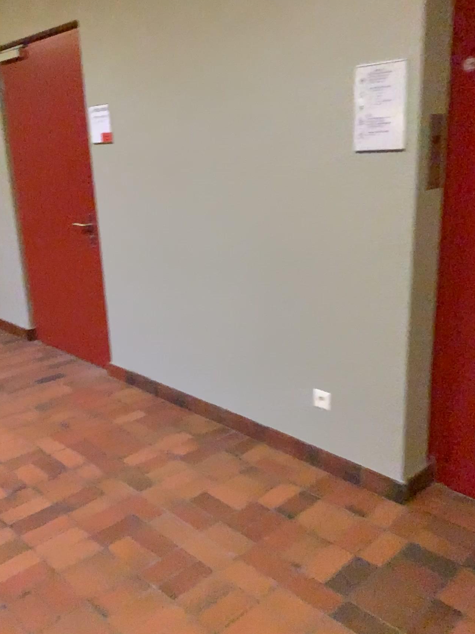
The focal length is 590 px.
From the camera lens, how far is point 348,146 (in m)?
2.29

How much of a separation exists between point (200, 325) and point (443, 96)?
164 cm

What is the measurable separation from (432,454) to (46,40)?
3289 mm

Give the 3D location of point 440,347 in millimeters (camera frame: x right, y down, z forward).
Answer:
(828, 124, 2436)

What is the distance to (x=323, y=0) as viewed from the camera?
7.33 ft

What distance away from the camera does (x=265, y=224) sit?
271cm

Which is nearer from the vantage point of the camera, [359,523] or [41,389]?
[359,523]

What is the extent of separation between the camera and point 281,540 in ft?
7.42

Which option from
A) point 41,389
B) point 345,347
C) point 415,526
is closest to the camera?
point 415,526

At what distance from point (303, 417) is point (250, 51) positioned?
5.41 feet

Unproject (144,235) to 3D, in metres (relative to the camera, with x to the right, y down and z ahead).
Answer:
(-0.53, -0.47, 3.39)

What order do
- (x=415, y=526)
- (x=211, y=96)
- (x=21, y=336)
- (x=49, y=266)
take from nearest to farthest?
(x=415, y=526), (x=211, y=96), (x=49, y=266), (x=21, y=336)

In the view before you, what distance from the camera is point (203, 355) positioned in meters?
3.23

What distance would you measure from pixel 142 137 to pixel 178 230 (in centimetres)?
55

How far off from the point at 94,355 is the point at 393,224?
8.38 feet

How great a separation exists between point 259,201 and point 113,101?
1.22m

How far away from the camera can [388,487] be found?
2517mm

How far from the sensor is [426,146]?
215 cm

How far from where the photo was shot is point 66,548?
2.23m

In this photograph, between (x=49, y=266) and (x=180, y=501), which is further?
(x=49, y=266)

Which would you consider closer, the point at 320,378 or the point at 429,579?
the point at 429,579

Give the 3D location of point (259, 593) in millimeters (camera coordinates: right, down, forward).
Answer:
(72, 922, 1997)

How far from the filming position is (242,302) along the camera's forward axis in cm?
292
